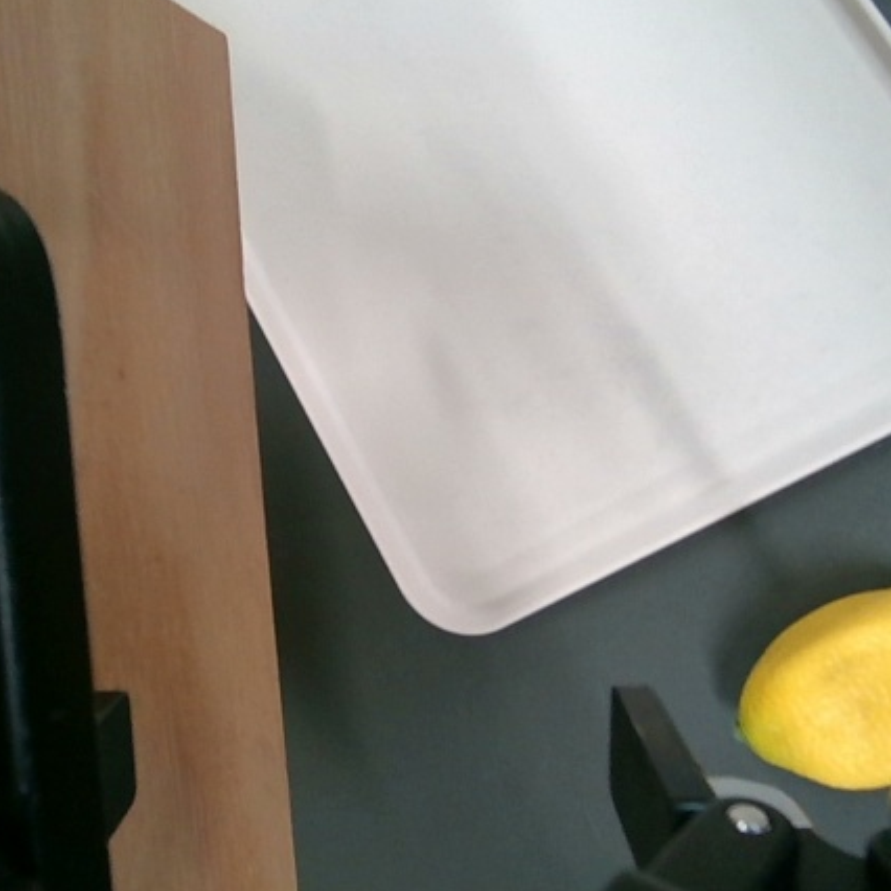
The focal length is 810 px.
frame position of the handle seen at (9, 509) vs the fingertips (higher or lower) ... higher
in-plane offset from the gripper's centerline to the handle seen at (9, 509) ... 4 cm left, 5 cm up
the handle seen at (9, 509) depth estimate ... 10 cm
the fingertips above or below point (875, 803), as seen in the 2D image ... above
